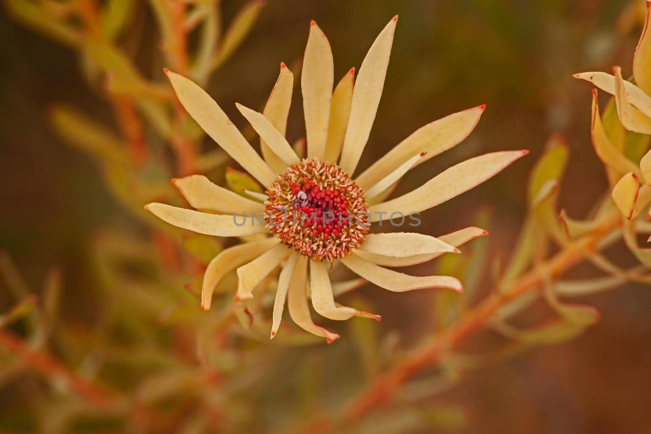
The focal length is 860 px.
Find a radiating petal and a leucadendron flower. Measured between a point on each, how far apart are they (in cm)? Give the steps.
Radiating petal: at (367, 97), depth ≈ 11.8 cm
Leucadendron flower: at (325, 188), depth ≈ 12.2 cm
Offset across the image ≈ 1.4 cm
Depth offset = 12.2 - 11.8 = 0.4 cm
Distance = sqrt(offset across the image^2 + depth offset^2) = sqrt(1.4^2 + 0.4^2) = 1.5 cm
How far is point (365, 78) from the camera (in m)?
0.117
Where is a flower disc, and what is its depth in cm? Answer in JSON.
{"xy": [317, 210], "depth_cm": 12.4}
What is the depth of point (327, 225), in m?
0.122
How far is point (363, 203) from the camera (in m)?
0.123
